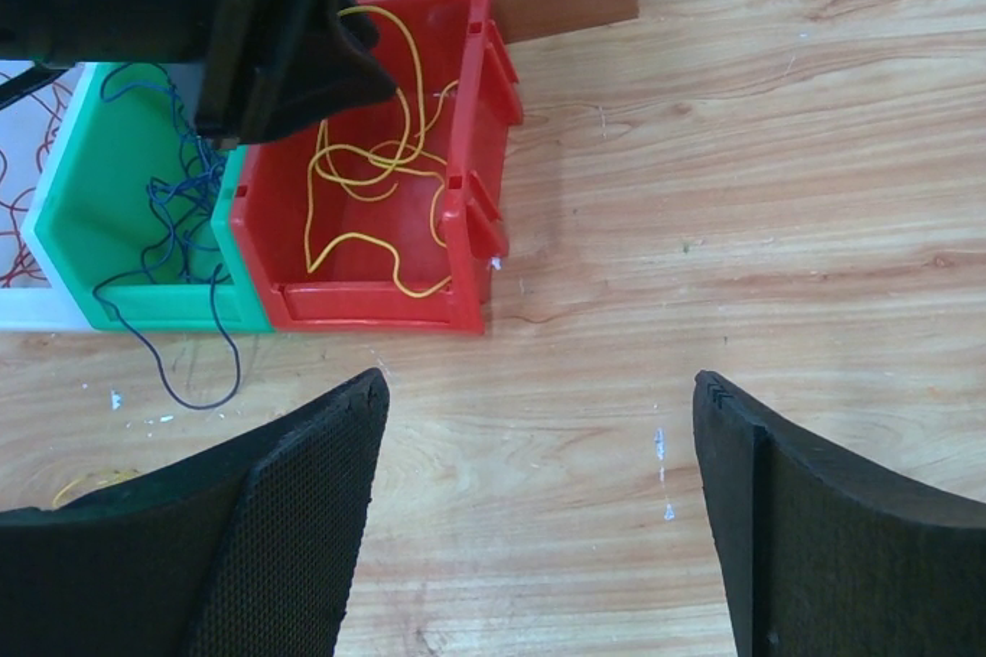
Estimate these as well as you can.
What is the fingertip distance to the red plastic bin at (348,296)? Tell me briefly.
The red plastic bin at (348,296) is located 19.8 cm from the end effector's fingertips.

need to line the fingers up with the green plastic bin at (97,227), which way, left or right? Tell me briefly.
From the hand's current position, the green plastic bin at (97,227) is to the left.

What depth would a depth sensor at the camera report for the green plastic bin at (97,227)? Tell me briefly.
Along the camera's viewing axis, the green plastic bin at (97,227) is 35.2 cm out.

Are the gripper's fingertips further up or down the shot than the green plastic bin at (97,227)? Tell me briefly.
The gripper's fingertips are further down in the shot.

